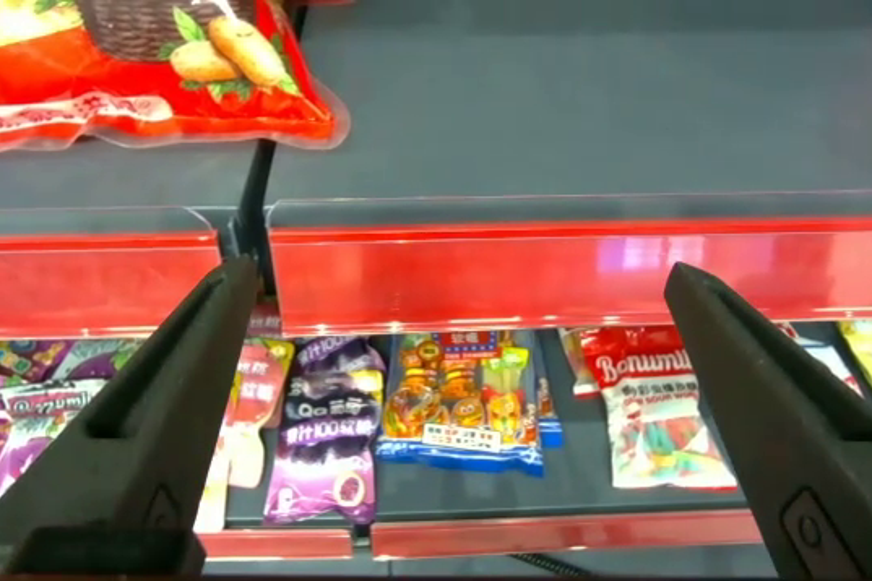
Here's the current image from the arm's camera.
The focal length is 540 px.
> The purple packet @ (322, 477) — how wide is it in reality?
87mm.
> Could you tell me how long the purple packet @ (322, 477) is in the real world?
131mm.
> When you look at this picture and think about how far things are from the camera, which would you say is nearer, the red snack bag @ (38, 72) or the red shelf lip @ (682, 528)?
The red snack bag.
